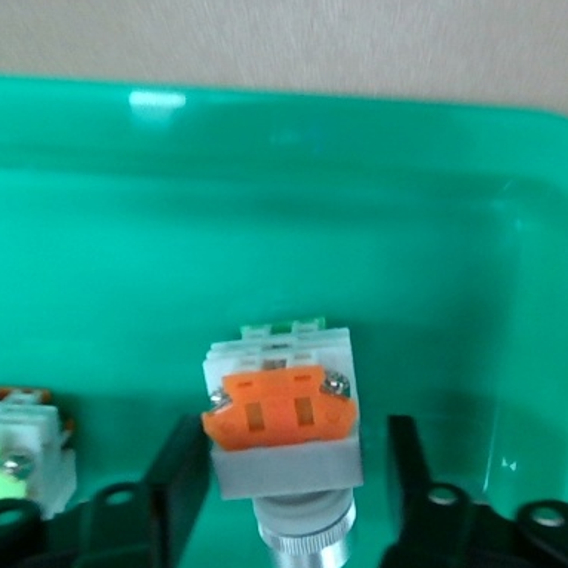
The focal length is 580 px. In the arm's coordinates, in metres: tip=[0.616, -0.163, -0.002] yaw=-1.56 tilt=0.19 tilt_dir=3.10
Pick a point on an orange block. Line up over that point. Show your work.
Orange block: at (281, 413)
Spot straight below the gripper: (296, 446)
Error right in the image ≈ -0.001 m
Error up in the image ≈ 0.023 m
Image right, in the arm's axes = (cos(yaw), sin(yaw)) = (cos(-1.56), sin(-1.56)) = (0.011, -1.000)
Image up, in the arm's axes = (-sin(yaw), cos(yaw)) = (1.000, 0.011)
Move = error right * image right + error up * image up = -0.001 * (0.011, -1.000) + 0.023 * (1.000, 0.011) = (0.023, 0.001) m
Goal = tip + move = (0.616, -0.163) + (0.023, 0.001) = (0.639, -0.162) m
Distance to move = sqrt(0.023^2 + 0.001^2) = 0.023 m
Lined up to begin with (within 0.02 m)? 0.023 >= 0.02, so no
